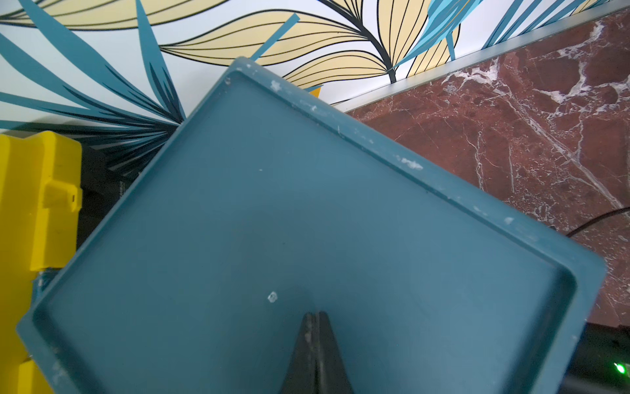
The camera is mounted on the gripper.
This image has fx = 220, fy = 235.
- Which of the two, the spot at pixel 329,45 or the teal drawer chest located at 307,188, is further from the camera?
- The spot at pixel 329,45, I'd say.
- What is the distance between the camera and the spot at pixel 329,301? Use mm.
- Depth: 99mm.
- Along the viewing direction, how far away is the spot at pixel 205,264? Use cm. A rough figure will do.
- 11cm or so.
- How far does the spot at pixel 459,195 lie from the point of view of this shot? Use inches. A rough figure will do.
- 4in, roughly.
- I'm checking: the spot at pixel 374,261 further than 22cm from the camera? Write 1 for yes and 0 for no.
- 0
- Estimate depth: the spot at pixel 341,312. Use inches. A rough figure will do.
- Estimated at 4in.
